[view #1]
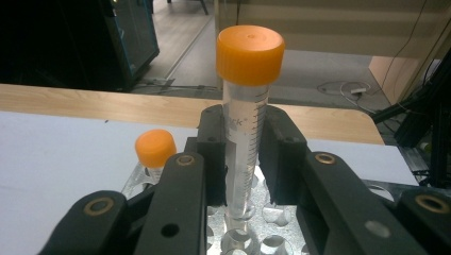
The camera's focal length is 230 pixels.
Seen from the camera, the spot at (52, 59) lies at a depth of 124.0cm.
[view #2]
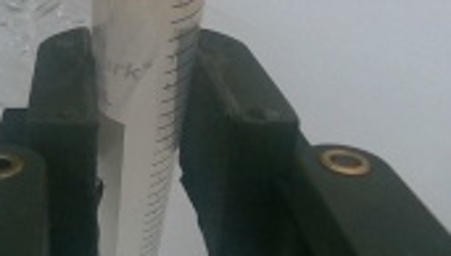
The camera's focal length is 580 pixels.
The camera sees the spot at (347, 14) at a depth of 32.3cm.
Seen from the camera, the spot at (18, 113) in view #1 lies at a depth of 36.0cm.
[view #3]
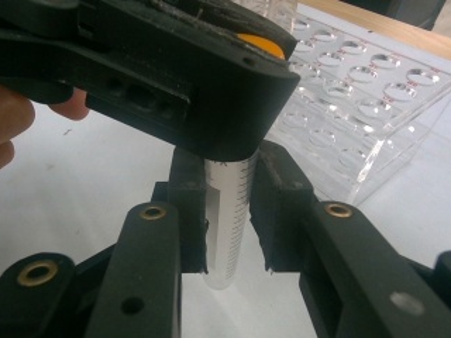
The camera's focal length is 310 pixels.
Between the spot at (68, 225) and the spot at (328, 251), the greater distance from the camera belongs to the spot at (68, 225).
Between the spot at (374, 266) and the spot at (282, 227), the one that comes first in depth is the spot at (374, 266).
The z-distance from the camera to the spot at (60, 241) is 18.7cm.
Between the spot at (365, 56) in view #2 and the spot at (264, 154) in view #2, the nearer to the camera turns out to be the spot at (264, 154) in view #2.
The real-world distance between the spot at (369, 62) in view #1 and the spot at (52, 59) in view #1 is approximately 233.3cm.
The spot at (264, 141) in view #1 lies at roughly 8.8cm from the camera.
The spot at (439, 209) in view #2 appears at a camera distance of 24.7cm.
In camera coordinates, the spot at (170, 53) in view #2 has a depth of 7.5cm.
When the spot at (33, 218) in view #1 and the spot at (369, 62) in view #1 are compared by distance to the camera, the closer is the spot at (33, 218) in view #1.
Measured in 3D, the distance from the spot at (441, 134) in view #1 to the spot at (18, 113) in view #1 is 144.1cm.
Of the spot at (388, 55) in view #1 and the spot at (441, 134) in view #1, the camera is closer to the spot at (441, 134) in view #1.
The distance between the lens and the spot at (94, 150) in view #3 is 24.2cm.
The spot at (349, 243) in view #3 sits 6.3cm from the camera.
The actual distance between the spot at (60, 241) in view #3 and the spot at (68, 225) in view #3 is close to 1.2cm.
